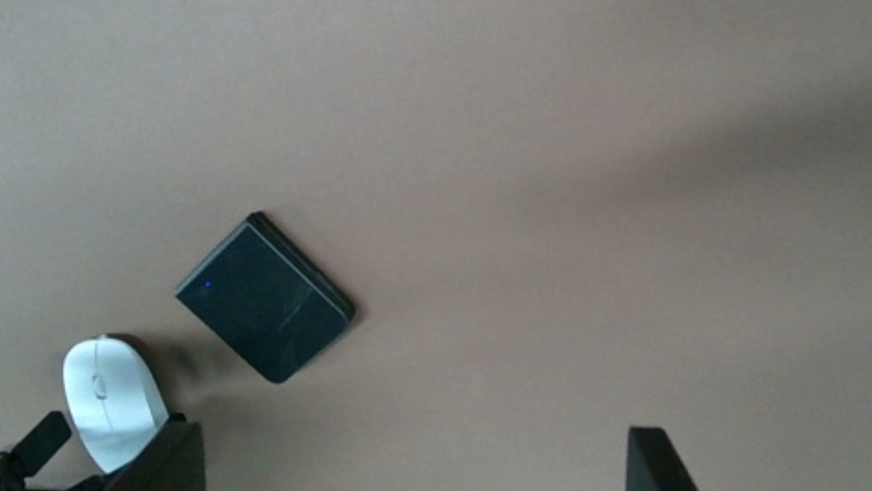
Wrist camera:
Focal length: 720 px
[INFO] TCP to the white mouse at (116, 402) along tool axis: 27.2 cm
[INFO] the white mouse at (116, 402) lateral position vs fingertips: Left by 20.7 cm
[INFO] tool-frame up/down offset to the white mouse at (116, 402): Down by 10.9 cm
